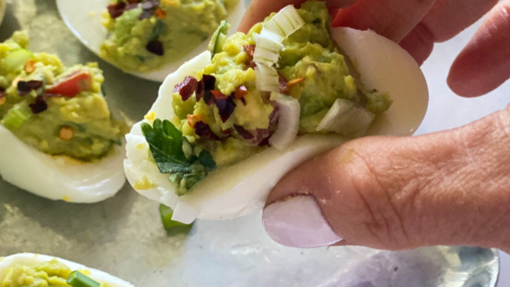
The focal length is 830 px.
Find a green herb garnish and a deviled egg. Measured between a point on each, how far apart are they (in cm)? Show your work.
Green herb garnish: at (176, 155), depth ≈ 14.7 cm
Deviled egg: at (267, 112), depth ≈ 14.5 cm
Offset across the image ≈ 1.8 cm
Depth offset = 14.7 − 14.5 = 0.2 cm
Distance = √(offset across the image² + depth offset²) = √(1.8² + 0.2²) = 1.8 cm
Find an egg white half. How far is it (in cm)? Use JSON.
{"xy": [275, 162], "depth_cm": 14.9}
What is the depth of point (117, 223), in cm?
20.7
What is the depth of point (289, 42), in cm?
15.3
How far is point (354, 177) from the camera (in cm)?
13.8
